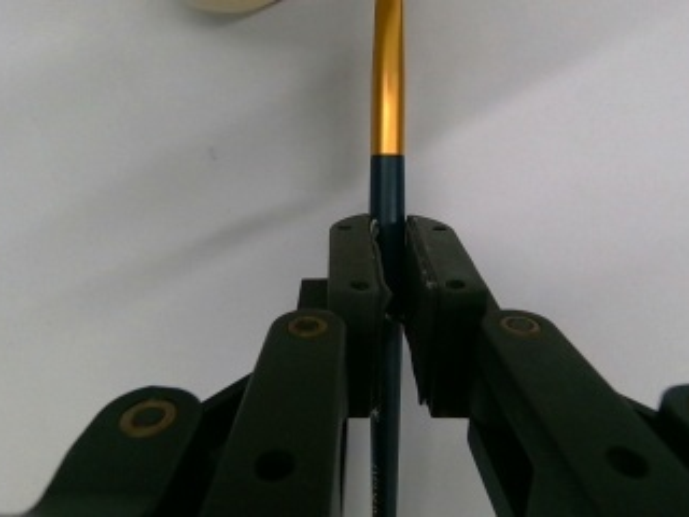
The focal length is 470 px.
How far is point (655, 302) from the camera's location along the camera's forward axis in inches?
5.04

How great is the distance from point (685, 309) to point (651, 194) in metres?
0.03

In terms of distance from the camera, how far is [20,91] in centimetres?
11.9

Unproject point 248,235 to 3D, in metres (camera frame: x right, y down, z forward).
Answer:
(-0.025, -0.006, 0.123)

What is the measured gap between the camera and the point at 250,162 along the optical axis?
122mm

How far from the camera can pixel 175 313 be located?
0.405ft

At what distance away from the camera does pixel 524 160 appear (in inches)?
4.91

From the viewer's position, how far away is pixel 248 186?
122 millimetres

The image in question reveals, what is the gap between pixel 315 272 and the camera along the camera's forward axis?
0.12m

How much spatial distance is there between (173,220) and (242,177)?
21 mm

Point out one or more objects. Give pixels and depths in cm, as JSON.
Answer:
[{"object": "slim pen-like stick", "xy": [388, 130], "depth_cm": 9.2}]

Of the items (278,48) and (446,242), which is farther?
(278,48)

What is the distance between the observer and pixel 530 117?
12.4cm

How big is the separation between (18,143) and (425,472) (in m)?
0.14

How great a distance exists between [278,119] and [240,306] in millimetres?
50

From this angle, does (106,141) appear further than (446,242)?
Yes

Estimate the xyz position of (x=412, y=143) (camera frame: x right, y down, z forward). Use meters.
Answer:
(0.018, -0.030, 0.123)

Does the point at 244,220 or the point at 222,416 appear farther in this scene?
the point at 244,220
